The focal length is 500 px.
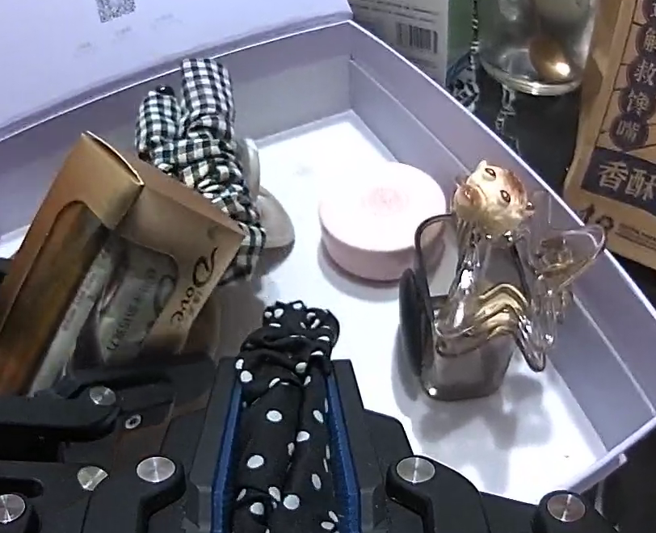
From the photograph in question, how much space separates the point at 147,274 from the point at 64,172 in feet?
0.12

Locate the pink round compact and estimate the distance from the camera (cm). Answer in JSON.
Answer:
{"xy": [381, 212], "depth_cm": 18.7}

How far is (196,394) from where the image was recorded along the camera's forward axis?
14.4 centimetres

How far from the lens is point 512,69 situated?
279 mm

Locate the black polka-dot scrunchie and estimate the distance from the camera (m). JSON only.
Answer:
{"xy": [288, 418], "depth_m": 0.110}

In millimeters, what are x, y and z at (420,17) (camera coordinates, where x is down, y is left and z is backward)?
(-141, -55, -256)

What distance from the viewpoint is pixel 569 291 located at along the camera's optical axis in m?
0.12

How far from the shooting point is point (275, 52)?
226 mm

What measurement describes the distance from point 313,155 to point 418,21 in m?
0.10

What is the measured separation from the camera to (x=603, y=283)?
128 millimetres

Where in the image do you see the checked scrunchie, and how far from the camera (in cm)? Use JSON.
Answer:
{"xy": [191, 128], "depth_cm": 17.4}

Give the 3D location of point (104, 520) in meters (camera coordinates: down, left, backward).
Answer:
(0.038, 0.032, -0.062)

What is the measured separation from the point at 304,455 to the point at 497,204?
0.08 metres

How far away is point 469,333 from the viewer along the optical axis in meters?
0.13

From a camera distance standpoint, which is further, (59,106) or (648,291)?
(59,106)

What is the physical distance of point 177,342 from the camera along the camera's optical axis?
0.466 ft

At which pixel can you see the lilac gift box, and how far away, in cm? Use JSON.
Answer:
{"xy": [652, 337], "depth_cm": 11.2}

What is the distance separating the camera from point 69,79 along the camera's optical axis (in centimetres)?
20.1

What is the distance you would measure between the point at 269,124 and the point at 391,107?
0.224 ft

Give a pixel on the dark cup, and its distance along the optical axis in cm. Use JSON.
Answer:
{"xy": [446, 337], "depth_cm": 13.0}

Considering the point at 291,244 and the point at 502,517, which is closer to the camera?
the point at 502,517

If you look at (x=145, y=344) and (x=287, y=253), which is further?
(x=287, y=253)
